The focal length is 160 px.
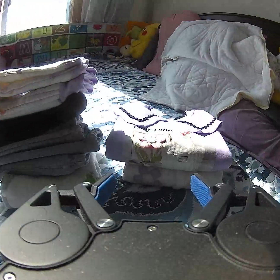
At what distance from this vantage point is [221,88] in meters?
0.530

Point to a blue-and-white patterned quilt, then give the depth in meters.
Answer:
[118, 86], 0.789 meters

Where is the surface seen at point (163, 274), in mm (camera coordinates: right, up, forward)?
(6, -42, 37)

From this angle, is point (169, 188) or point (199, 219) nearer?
point (199, 219)

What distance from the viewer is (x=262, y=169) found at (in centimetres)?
34.7

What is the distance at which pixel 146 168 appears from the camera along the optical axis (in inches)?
11.05

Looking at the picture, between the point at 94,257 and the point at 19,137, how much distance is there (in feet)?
0.846

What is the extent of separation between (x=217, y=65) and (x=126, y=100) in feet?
1.274

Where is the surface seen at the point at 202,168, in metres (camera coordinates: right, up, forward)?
(0.109, -0.051, 0.264)

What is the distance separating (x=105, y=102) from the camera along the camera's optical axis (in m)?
0.602

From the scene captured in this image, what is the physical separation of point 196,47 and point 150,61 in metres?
0.612

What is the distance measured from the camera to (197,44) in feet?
1.860

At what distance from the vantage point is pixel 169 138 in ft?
0.898

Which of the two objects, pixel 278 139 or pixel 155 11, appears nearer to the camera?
pixel 278 139

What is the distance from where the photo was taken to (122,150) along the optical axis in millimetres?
270

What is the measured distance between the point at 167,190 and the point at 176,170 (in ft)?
0.156

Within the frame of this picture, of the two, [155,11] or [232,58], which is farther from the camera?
[155,11]

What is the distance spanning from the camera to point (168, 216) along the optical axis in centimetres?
24.8
